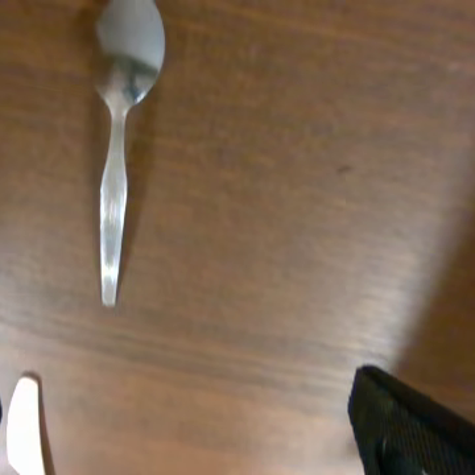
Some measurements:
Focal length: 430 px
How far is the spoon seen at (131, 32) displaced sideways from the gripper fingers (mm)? 17 to the left
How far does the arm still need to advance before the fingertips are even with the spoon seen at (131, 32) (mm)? 111
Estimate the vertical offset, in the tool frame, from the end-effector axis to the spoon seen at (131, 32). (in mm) 71 up
